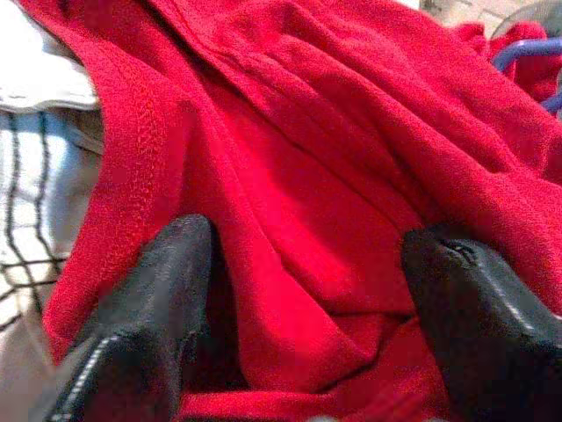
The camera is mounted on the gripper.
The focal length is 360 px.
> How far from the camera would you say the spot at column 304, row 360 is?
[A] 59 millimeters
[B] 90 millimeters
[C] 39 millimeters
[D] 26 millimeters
B
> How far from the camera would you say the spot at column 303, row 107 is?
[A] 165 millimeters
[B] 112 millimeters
B
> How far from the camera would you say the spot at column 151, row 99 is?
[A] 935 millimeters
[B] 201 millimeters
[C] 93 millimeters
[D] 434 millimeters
C
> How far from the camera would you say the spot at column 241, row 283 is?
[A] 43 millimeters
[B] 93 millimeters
B
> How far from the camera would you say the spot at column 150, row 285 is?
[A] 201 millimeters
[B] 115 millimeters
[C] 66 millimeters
C
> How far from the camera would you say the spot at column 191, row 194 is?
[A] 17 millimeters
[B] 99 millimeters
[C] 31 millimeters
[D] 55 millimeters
B
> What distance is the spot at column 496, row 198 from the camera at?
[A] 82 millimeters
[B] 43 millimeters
A
